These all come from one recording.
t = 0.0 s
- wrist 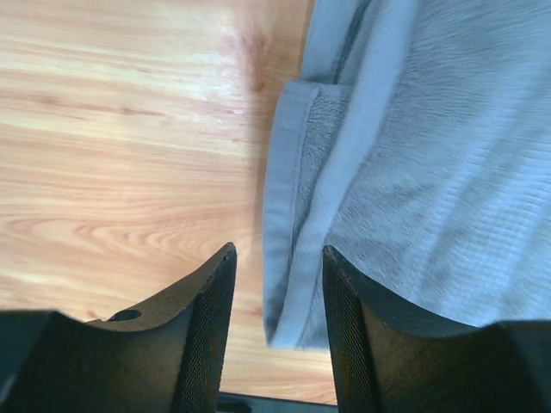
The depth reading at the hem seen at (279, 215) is 180 mm.
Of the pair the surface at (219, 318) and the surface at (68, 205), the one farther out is the surface at (68, 205).
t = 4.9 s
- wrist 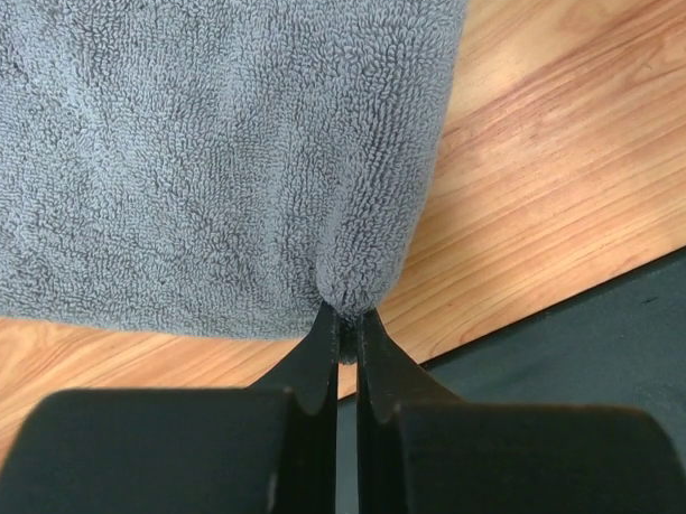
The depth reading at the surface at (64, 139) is 132 mm.
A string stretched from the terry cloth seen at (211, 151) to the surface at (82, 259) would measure 57 mm.
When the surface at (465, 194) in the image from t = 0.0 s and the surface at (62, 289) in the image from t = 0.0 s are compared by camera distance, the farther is the surface at (62, 289) in the image from t = 0.0 s.
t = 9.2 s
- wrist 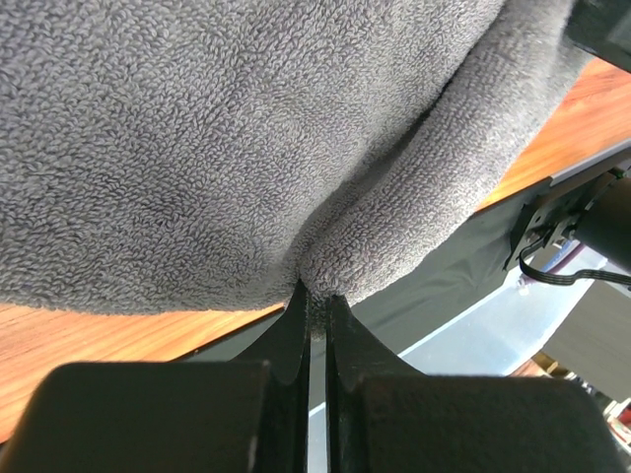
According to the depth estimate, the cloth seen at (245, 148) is 116 mm from the camera.
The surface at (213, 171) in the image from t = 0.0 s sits 181 mm from the camera.
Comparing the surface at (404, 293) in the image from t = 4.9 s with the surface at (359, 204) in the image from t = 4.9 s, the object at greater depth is the surface at (404, 293) in the image from t = 4.9 s.
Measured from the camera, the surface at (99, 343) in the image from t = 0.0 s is 43 mm away.
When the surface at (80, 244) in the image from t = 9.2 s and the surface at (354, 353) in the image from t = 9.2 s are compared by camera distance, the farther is the surface at (80, 244) in the image from t = 9.2 s.
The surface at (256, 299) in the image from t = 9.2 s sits 148 mm from the camera.
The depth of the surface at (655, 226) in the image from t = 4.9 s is 130 mm.
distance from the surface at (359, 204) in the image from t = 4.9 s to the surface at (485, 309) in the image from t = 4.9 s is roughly 60 mm
